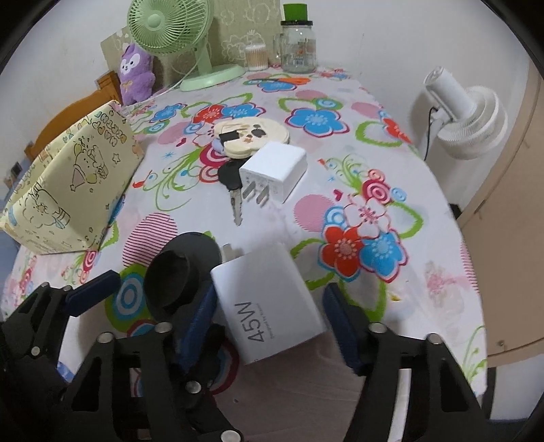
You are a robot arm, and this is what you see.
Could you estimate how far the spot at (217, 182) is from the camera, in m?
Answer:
About 0.187m.
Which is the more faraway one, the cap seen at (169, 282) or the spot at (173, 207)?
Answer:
The spot at (173, 207).
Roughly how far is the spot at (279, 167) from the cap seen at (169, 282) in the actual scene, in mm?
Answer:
About 115mm.
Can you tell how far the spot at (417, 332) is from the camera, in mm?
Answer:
About 101mm.
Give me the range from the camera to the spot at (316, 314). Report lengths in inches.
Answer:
About 3.8in.
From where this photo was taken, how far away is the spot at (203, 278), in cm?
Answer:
About 13.0cm.
